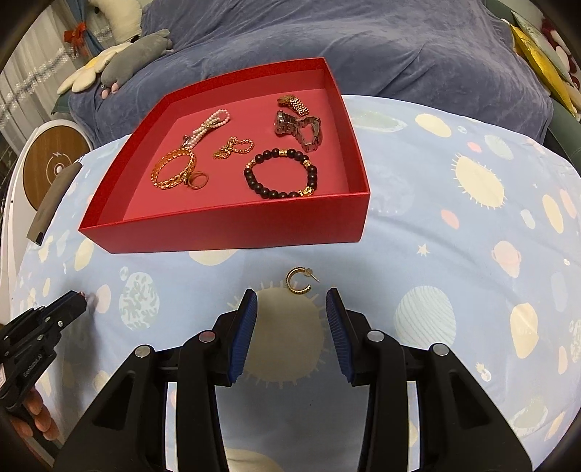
Input: What's the distance to the red box near (x=225, y=232) from the camera position?
Output: 5.3 inches
Input: Locate a watch with one point.
Output: (x=301, y=127)
Input: Tell me: the surface at (x=162, y=95) or the surface at (x=250, y=188), which is nearer the camera?
Output: The surface at (x=250, y=188)
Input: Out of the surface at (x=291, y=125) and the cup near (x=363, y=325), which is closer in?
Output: Not in view
Input: I'm wondering how far the surface at (x=369, y=349) is from the surface at (x=402, y=104).
Output: 11.1 inches
